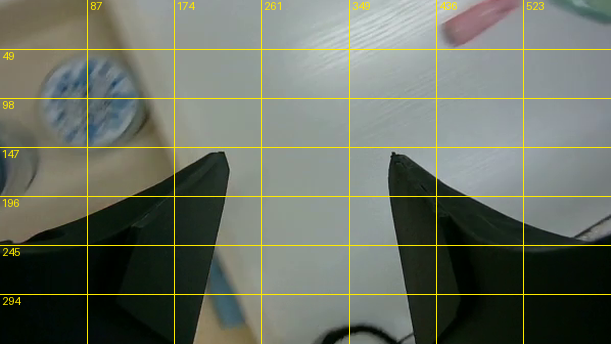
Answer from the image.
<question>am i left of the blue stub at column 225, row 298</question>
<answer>No.</answer>
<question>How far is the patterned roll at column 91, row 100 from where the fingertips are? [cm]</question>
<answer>18.9</answer>
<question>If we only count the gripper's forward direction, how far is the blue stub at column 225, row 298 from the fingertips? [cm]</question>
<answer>1.6</answer>
